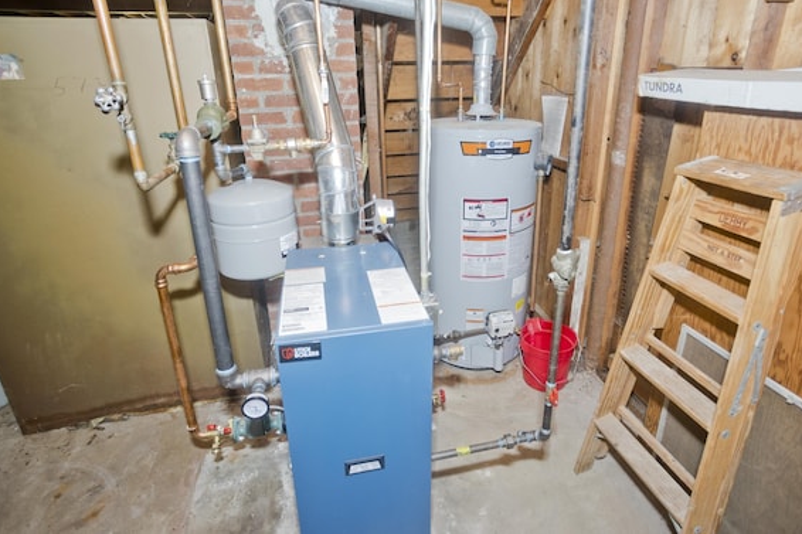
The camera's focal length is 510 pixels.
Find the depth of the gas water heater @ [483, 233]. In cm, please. From the viewpoint of this photo, the gas water heater @ [483, 233] is 223.6 centimeters away.
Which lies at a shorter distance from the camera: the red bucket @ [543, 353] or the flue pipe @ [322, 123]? In the depth comparison of the red bucket @ [543, 353] and the flue pipe @ [322, 123], the closer one is the flue pipe.
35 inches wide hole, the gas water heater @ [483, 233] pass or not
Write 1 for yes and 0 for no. 1
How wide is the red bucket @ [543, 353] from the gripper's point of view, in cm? The width across the red bucket @ [543, 353] works out to 31.6 centimeters.
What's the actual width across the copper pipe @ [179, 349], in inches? To fit around the copper pipe @ [179, 349], the fingers should spread 1.5 inches.
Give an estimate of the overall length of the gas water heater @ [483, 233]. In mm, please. The length of the gas water heater @ [483, 233] is about 1074 millimeters.
